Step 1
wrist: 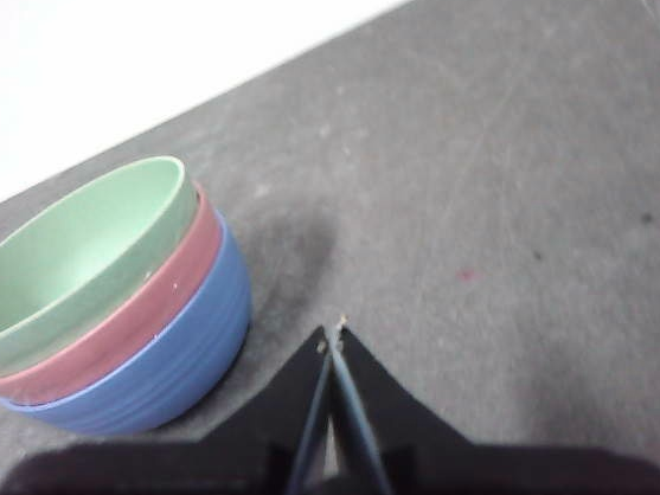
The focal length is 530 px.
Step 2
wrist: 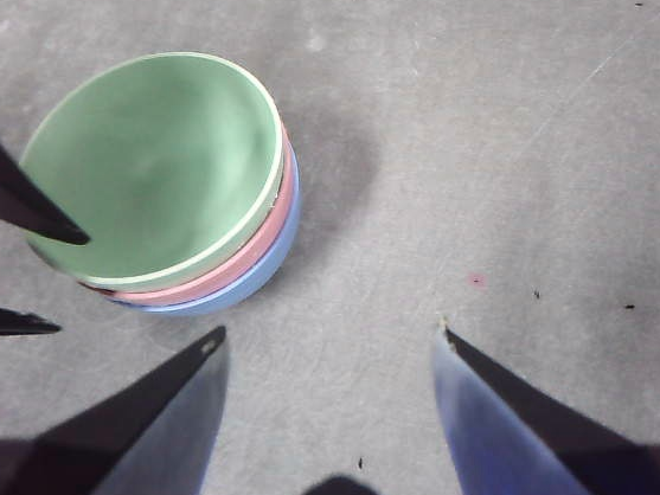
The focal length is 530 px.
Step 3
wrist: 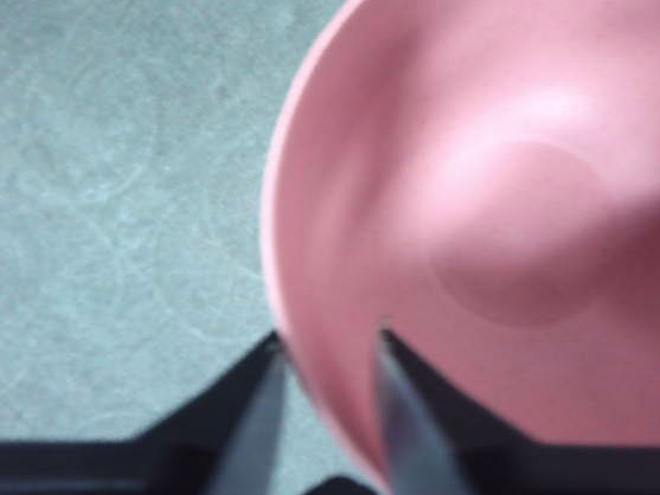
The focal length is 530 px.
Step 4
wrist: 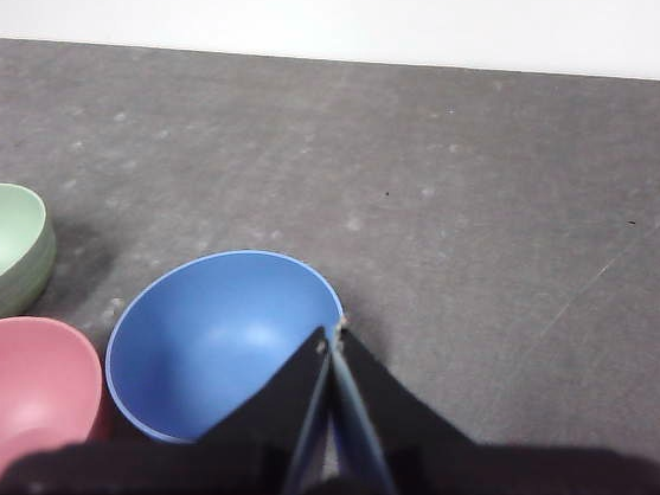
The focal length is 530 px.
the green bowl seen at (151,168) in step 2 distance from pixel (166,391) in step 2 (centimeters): 29.7
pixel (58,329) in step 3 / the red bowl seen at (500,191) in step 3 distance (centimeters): 18.0
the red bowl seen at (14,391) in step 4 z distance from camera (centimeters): 38.9
